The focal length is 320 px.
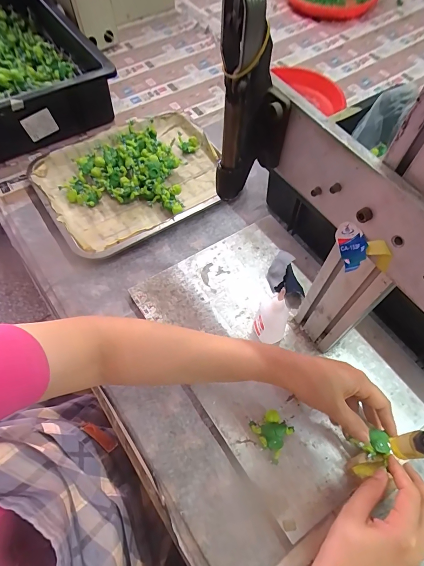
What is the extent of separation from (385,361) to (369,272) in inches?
7.01

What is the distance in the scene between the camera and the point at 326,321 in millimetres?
357

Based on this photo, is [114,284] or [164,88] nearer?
[114,284]

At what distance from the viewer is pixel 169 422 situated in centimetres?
35.9

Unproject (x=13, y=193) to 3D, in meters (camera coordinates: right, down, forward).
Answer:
(-0.336, -0.147, 0.572)

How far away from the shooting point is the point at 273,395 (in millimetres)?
365

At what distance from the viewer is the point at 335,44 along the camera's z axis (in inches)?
30.75

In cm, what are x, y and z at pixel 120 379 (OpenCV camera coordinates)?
(-9.3, 10.0, 32.4)

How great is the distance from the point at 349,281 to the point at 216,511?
268 millimetres

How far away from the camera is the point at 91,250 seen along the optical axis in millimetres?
476

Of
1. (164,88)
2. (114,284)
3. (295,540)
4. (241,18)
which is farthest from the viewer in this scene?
(164,88)

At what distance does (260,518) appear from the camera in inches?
11.91

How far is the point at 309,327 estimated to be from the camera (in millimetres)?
395

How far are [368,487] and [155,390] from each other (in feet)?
0.803

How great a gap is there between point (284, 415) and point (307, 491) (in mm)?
78

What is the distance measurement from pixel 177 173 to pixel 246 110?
1.068ft

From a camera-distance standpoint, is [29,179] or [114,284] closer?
[114,284]

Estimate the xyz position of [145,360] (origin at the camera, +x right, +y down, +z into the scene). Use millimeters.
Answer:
(-65, 78, 312)

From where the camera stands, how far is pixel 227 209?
537 millimetres

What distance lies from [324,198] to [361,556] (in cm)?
29.3

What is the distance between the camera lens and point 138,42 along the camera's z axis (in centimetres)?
83.9

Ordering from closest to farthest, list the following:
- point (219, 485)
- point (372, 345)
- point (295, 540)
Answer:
point (295, 540), point (219, 485), point (372, 345)

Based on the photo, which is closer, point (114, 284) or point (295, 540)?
point (295, 540)
